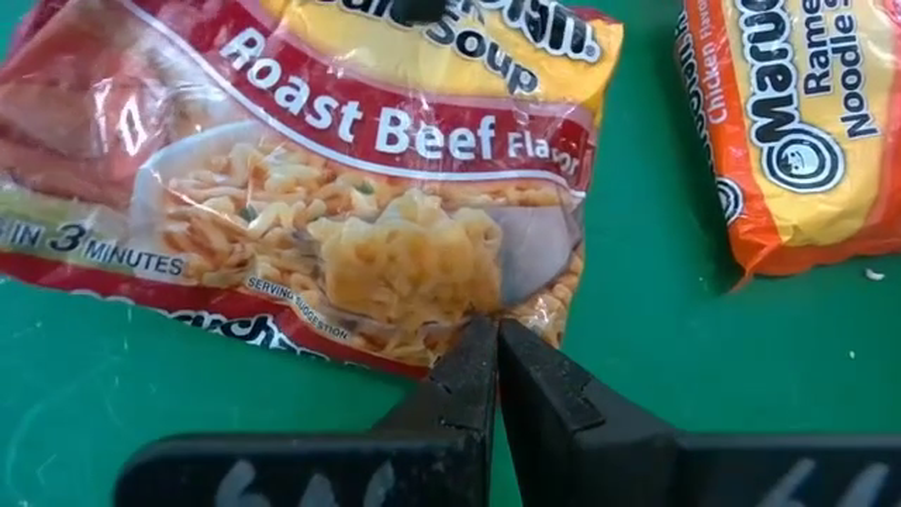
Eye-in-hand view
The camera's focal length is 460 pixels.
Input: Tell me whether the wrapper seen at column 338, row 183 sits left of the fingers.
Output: Yes.
